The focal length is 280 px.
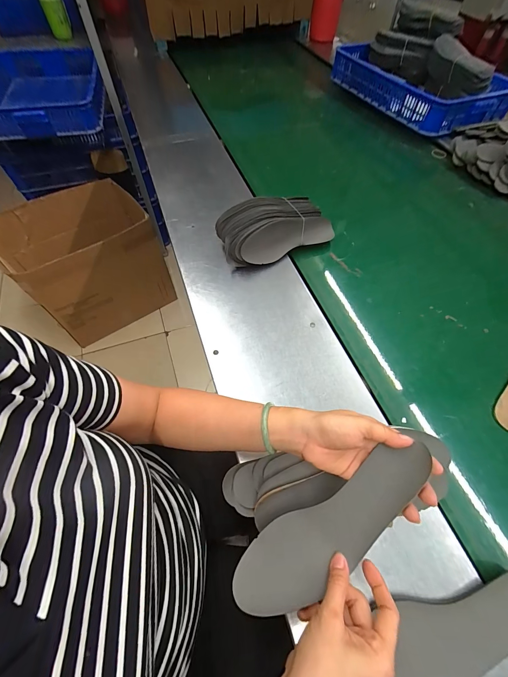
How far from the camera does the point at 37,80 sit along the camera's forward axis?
1.241 m

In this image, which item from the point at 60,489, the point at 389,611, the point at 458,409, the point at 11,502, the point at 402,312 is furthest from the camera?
the point at 402,312

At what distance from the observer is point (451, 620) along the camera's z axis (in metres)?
0.318

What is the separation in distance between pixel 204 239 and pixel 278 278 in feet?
0.702

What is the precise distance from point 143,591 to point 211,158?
108.8 cm

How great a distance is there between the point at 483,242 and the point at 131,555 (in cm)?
95.3

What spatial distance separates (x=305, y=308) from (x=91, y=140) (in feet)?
4.151

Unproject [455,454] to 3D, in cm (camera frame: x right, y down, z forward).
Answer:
(32.8, 18.8, 45.2)

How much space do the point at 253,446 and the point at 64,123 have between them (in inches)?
52.73

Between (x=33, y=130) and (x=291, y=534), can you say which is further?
(x=33, y=130)

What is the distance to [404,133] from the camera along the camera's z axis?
100.8 centimetres

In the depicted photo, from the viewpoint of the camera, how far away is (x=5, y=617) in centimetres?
14.5

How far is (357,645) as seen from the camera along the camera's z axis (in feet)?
0.792

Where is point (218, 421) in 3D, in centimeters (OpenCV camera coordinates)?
(-4.5, 10.4, 35.1)

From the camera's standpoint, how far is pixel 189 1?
1176mm

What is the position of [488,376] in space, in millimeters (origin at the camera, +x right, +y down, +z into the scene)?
(435, 71, 515)

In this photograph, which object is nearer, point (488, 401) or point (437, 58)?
point (488, 401)

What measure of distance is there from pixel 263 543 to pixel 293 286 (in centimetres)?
45.6

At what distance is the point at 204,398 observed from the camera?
0.374 meters

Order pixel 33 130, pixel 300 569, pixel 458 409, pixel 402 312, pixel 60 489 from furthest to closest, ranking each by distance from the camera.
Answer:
pixel 33 130 > pixel 402 312 > pixel 458 409 > pixel 300 569 > pixel 60 489

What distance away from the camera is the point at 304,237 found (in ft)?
2.129

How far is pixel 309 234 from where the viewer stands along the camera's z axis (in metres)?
0.653
